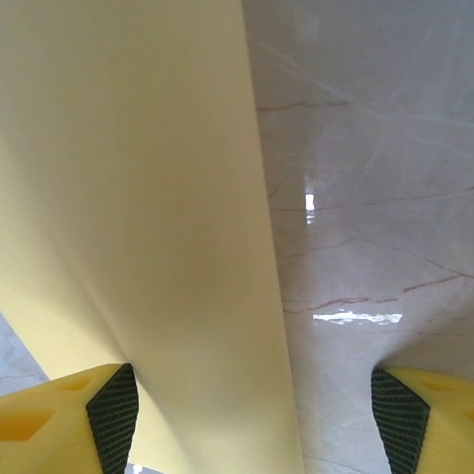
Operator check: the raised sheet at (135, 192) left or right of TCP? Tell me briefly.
left

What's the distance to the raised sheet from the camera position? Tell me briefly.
Estimated at 74 millimeters.

